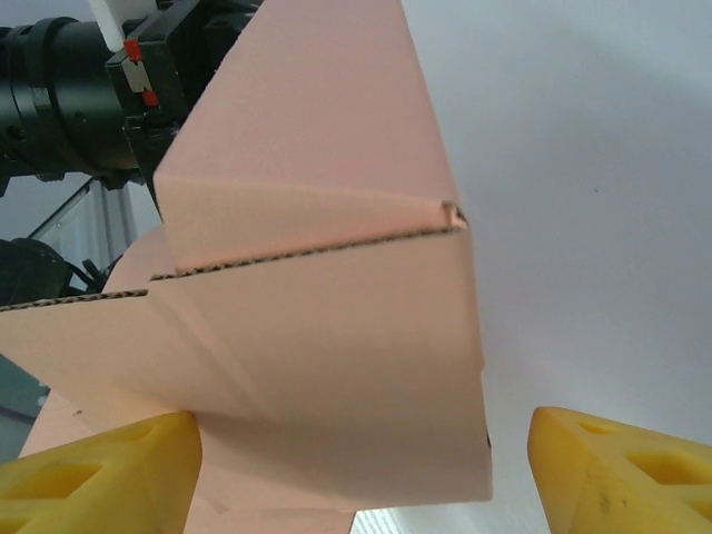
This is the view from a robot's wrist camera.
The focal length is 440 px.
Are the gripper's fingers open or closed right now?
Open, with the fingers apart.
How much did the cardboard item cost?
Can't tell from the photo.
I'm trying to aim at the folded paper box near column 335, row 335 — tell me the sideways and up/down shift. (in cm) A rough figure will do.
left by 0 cm; up by 3 cm
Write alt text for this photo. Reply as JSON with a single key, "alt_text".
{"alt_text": "View between two yellow gripper fingers of a plain cardboard box with folded flaps, with black robotic equipment in the upper left and a pale surface on the right."}
